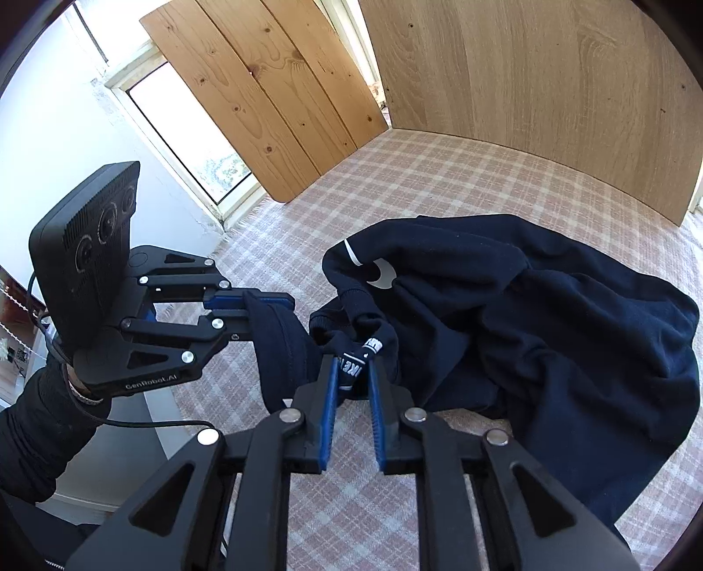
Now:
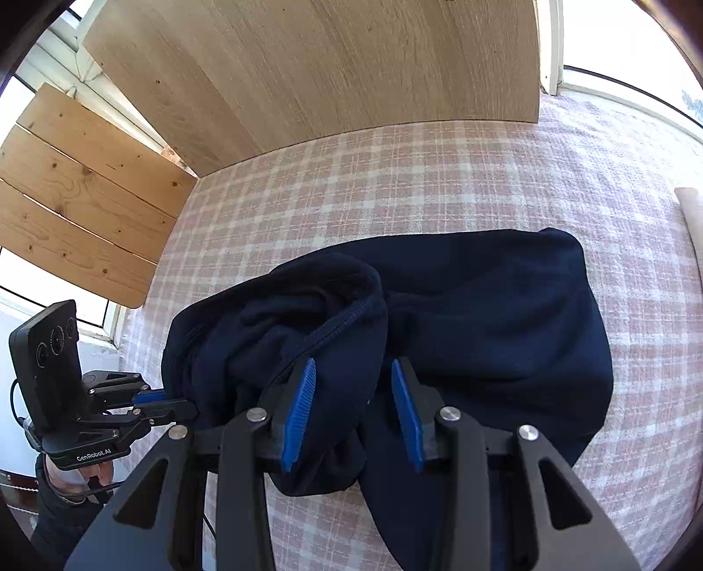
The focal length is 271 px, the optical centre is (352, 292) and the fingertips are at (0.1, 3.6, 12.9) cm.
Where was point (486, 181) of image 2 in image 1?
[646, 249]
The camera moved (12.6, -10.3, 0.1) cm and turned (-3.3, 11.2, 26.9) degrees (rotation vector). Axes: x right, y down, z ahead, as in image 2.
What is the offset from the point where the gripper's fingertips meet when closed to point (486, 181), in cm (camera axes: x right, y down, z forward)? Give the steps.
Same point in image 1: (646, 249)
Lens distortion: too large to triangulate
Depth by eye ~ 22.1 cm
Right of the camera ~ 12.9 cm
Down from the camera ~ -10.7 cm
Offset = (right, down, depth) - fingertips = (12.9, -10.7, 22.1) - (0.1, 3.6, 12.9) = (12.8, -14.3, 9.2) cm
Would closing now pinch that exact spot? no
